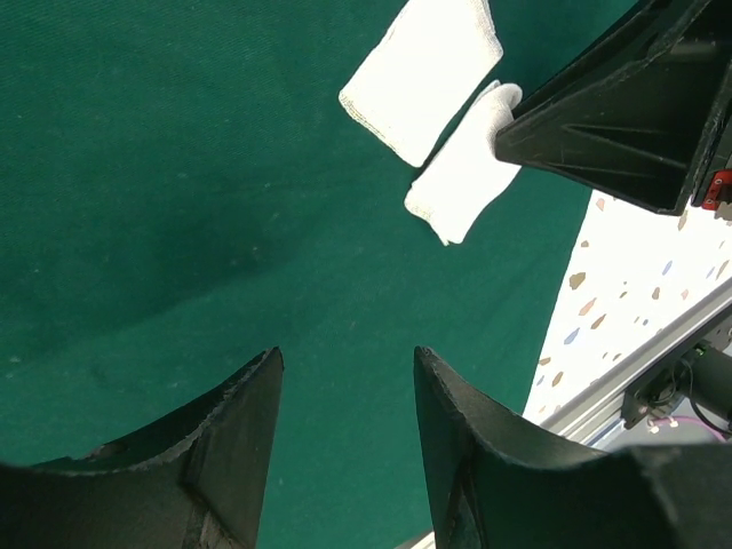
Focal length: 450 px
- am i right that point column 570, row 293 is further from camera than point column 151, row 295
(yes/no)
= yes
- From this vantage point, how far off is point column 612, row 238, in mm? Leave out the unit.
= 319
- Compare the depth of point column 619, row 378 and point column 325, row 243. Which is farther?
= point column 619, row 378
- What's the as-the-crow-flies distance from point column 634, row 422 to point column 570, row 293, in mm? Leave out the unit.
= 270
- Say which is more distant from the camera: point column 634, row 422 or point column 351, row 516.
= point column 634, row 422
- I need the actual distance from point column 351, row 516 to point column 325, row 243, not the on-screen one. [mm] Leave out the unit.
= 202
